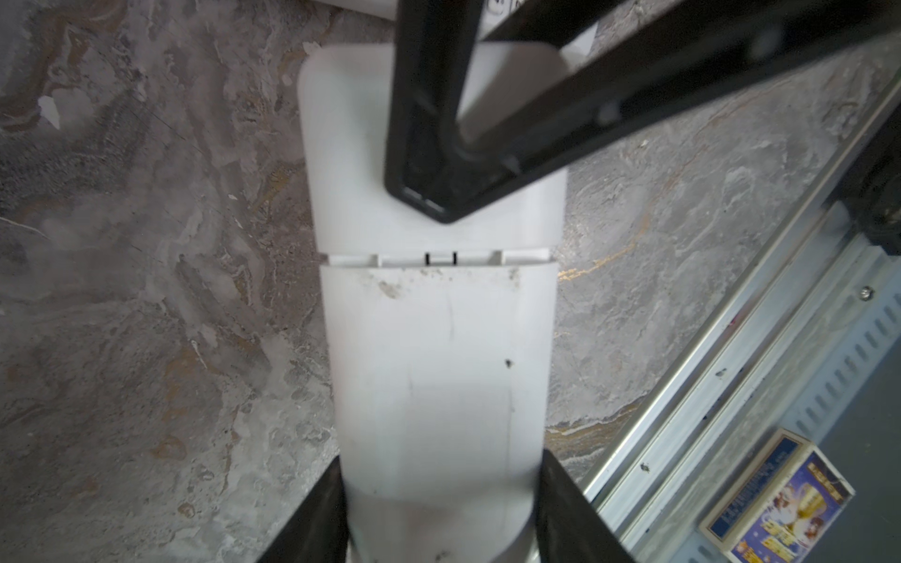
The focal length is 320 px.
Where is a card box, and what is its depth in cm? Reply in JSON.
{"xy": [775, 498], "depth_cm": 20.4}
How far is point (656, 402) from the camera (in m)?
0.21
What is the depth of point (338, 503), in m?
0.08
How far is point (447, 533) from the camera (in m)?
0.08
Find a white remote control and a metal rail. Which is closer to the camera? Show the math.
White remote control: pixel (439, 365), depth ≈ 7.1 cm
Metal rail: pixel (731, 390), depth ≈ 21.8 cm
Depths: 7.1 < 21.8
Answer: white remote control
